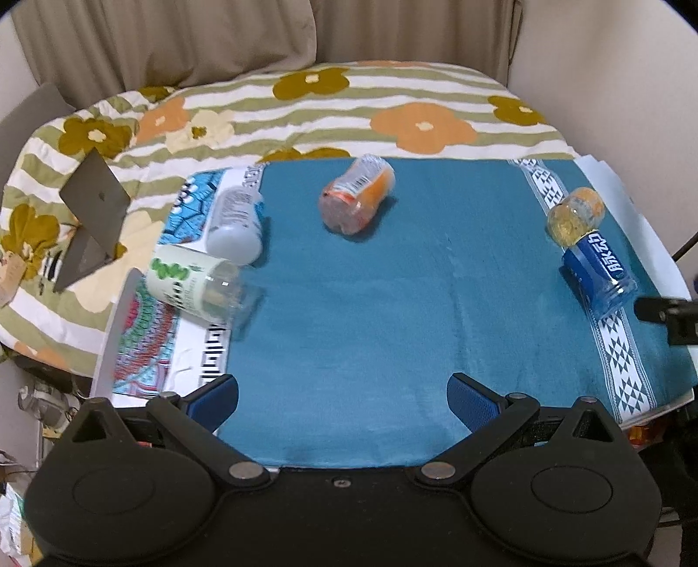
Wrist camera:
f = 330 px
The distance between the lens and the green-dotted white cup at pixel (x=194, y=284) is 26.5 cm.
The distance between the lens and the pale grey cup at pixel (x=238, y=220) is 30.3 cm.
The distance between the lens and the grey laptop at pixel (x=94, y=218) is 54.3 cm.
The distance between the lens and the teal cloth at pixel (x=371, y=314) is 30.7 cm.
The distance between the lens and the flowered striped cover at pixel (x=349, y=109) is 83.0 cm.
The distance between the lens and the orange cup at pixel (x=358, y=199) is 31.5 cm.
